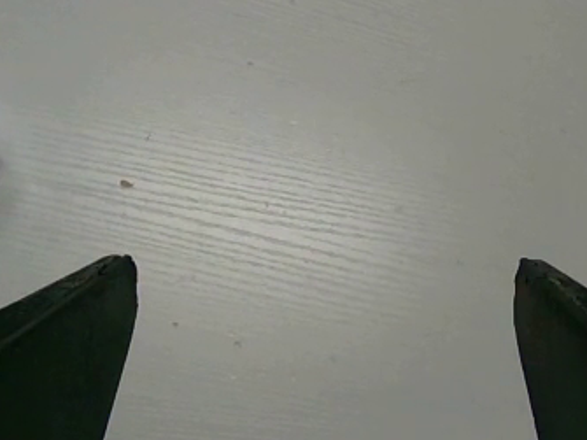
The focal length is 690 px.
### What distance is the surface at (291, 44) from the camera at, in cm? Leave out the unit.
41.6

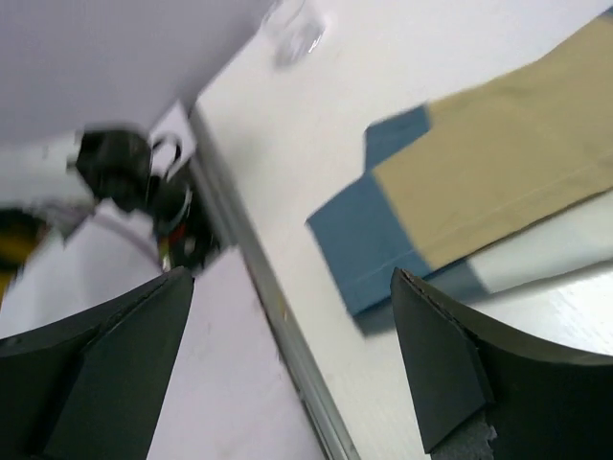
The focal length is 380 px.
### What distance is the surface at (376, 241) from the camera at, in cm? Leave out the unit.
27.8

